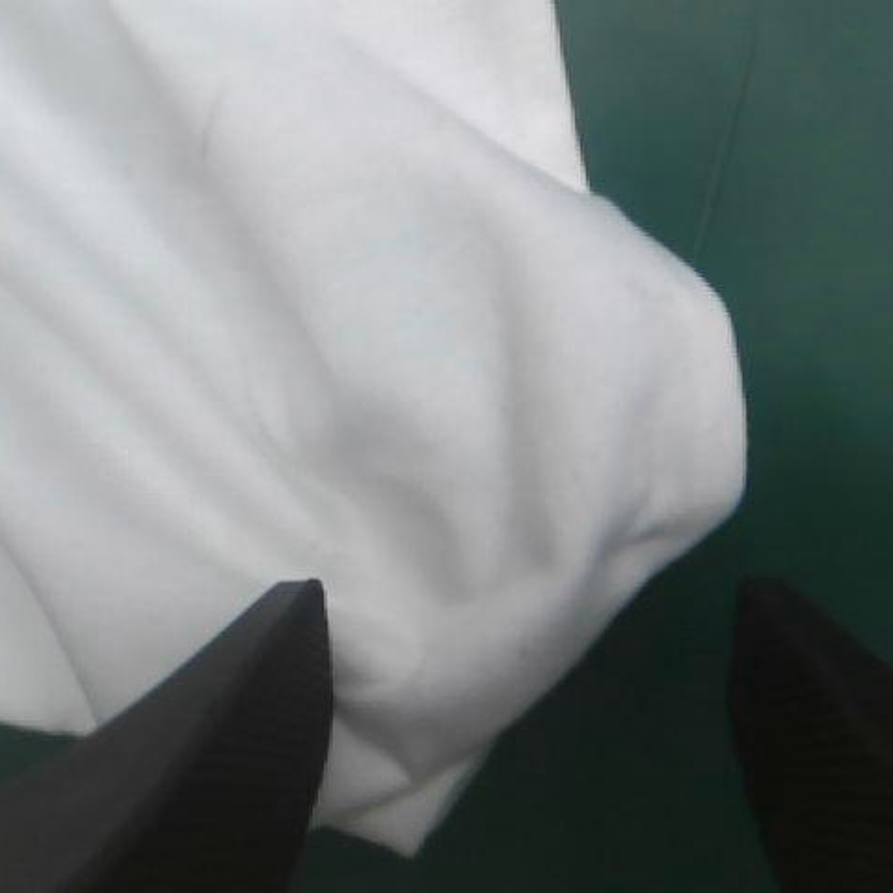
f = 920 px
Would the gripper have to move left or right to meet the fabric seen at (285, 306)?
left
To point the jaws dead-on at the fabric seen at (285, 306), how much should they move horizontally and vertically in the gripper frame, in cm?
left: 3 cm and up: 4 cm
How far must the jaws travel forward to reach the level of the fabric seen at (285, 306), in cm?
approx. 2 cm
